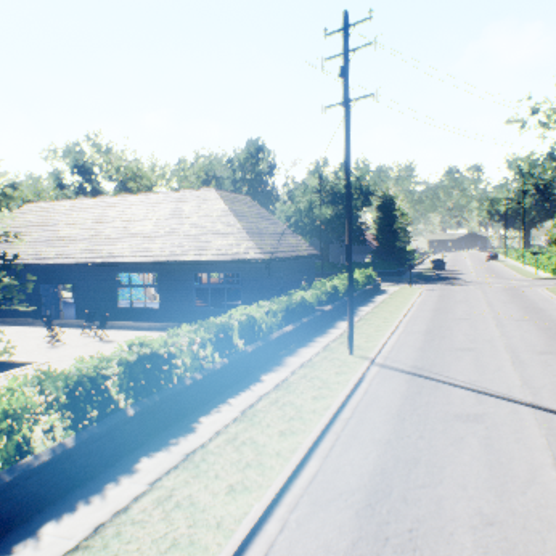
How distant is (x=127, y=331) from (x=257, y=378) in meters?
12.2

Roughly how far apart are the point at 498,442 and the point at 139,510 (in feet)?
23.6

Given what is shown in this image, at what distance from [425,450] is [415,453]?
0.27 meters

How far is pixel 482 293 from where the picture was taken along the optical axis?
4008 centimetres

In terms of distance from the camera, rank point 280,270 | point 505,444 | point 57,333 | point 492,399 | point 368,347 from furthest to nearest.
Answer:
1. point 280,270
2. point 57,333
3. point 368,347
4. point 492,399
5. point 505,444

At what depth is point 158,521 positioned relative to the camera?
24.7ft

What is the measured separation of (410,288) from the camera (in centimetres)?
4465

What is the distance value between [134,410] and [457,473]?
632cm

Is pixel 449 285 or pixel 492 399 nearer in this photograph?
pixel 492 399

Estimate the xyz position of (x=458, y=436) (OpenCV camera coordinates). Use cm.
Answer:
(377, 335, 1102)

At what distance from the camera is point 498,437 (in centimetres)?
1090

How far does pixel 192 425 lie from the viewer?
11.6 metres

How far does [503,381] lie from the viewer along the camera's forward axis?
1518 cm

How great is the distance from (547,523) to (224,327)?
33.4 ft

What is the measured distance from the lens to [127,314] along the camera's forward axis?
1144 inches

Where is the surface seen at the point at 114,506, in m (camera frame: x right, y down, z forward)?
(-2.58, 3.62, 7.96)

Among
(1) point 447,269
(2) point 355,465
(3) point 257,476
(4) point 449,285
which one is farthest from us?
(1) point 447,269

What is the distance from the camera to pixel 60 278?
30474 millimetres

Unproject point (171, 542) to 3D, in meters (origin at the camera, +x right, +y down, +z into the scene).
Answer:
(-1.48, 3.64, 6.98)

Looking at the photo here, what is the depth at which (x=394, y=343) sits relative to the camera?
2133 cm

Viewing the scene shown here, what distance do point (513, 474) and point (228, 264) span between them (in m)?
19.3

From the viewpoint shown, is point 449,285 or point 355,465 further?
point 449,285

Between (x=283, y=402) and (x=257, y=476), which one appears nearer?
(x=257, y=476)
